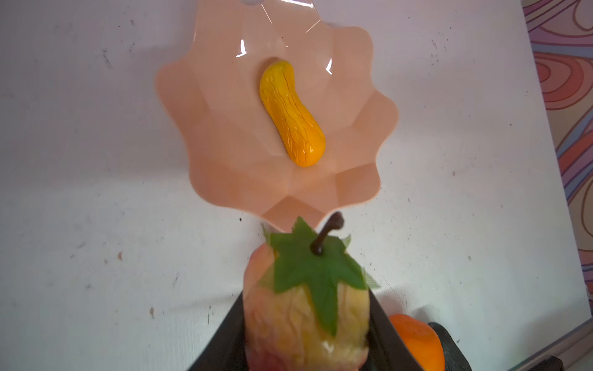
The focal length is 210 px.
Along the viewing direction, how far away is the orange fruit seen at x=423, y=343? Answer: approx. 239 millimeters
